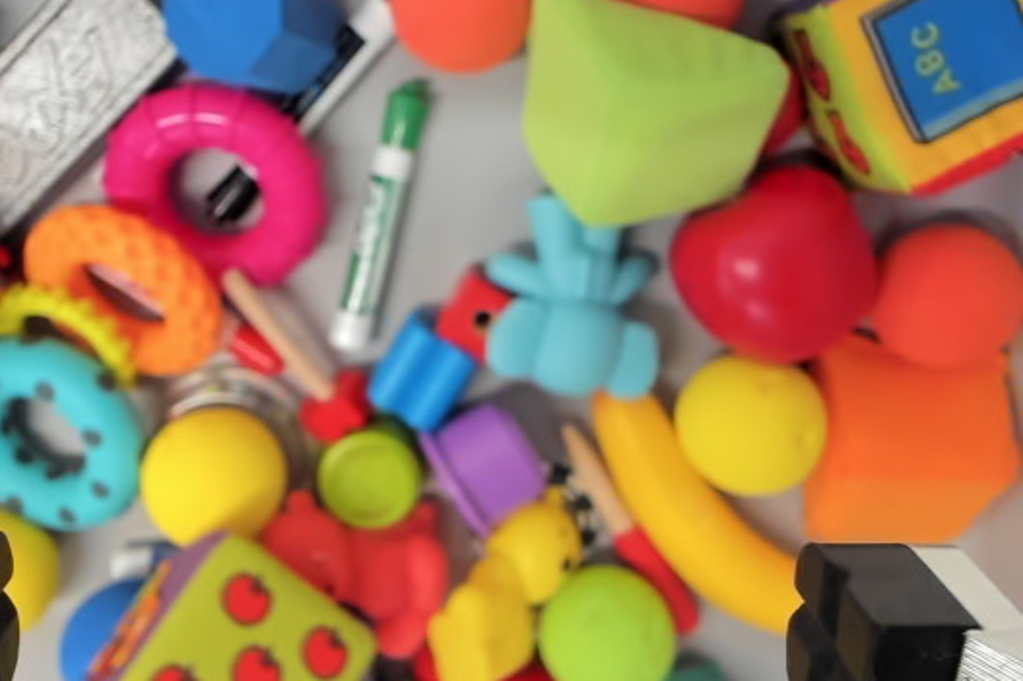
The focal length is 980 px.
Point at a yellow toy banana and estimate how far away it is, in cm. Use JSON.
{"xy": [684, 515], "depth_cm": 44.0}
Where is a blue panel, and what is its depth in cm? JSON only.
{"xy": [917, 49], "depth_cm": 36.3}
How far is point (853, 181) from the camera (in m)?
0.410
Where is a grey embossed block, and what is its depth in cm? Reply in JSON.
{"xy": [43, 88], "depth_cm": 41.2}
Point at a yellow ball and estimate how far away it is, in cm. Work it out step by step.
Position in the image: (212, 472)
Edge pixels: (140, 482), (287, 464)
Apparent size = √((287 - 140)² + (482 - 464)²) = 148 px
True size ≈ 6.3 cm
Depth = focal length · true size / apparent size = 980 · 6.3 / 148 = 41.7 cm
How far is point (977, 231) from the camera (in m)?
0.414
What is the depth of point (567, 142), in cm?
38.1
